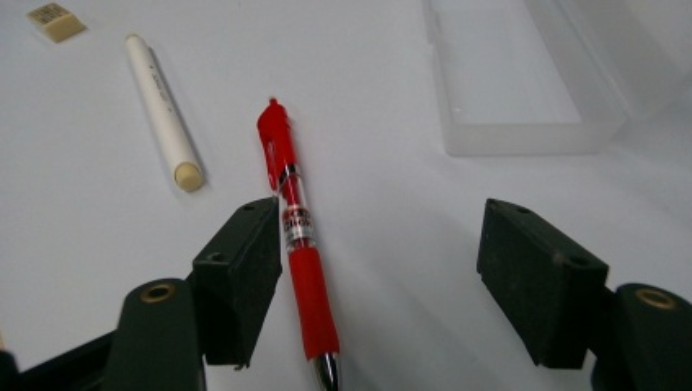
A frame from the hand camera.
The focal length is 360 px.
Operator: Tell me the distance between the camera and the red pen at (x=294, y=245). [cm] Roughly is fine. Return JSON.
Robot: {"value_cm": 14}
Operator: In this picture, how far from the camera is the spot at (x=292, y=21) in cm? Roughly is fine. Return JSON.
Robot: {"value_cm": 25}
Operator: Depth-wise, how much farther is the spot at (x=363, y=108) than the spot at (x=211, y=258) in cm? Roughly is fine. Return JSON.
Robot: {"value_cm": 12}
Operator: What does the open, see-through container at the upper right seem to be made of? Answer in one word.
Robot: Plastic
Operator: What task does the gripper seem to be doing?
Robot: Possibly reaching to pick up a pen
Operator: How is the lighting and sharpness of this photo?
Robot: The lighting is a bit dim and the picture is slightly soft, but the objects are easy to make out.
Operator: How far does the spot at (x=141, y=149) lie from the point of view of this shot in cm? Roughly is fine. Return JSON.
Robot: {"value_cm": 18}
